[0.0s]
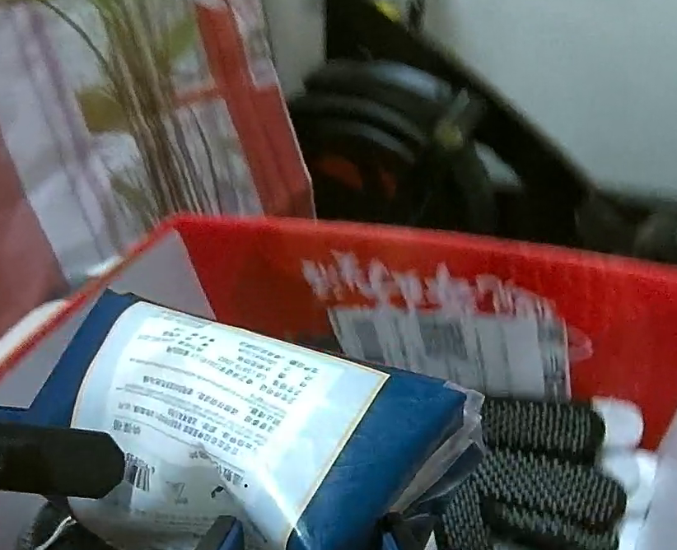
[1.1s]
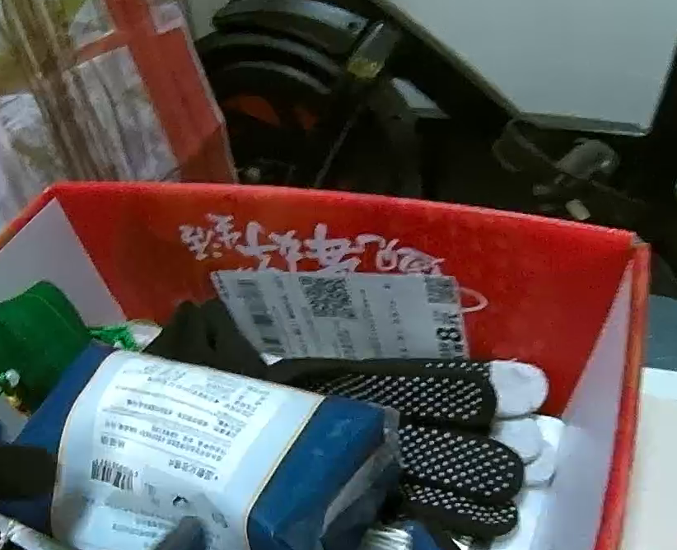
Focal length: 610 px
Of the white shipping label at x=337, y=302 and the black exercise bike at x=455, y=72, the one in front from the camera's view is the white shipping label.
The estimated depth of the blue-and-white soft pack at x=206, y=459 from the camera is 18.2 cm.
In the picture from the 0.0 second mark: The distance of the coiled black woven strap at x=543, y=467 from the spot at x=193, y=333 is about 15.4 cm.
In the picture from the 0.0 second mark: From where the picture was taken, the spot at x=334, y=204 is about 99.4 cm away.
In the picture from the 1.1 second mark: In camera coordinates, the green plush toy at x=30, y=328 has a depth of 26.7 cm.
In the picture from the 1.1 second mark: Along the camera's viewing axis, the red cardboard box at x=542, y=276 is 23.1 cm out.
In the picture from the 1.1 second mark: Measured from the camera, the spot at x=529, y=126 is 68.7 cm away.
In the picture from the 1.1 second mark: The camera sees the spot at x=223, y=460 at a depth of 17.9 cm.
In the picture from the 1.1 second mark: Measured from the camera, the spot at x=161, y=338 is 29.0 cm away.
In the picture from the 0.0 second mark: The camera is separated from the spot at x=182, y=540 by 13.7 cm.
